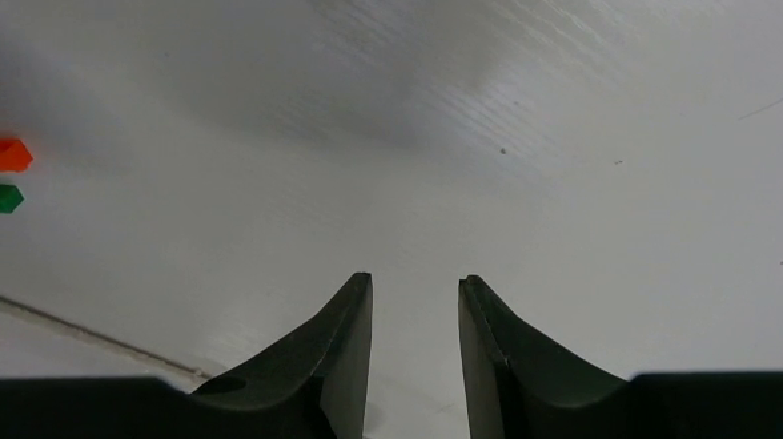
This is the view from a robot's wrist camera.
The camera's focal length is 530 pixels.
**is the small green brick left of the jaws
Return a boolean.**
true

